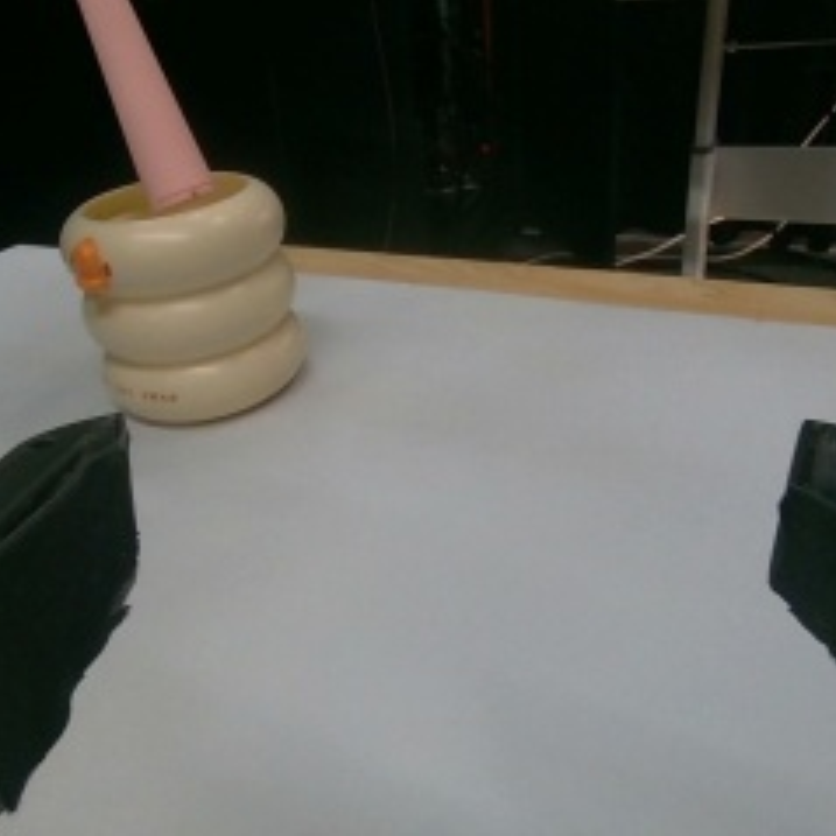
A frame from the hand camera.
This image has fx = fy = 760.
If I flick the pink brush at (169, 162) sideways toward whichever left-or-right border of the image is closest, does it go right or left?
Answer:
left
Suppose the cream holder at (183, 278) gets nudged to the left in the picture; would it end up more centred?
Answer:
no
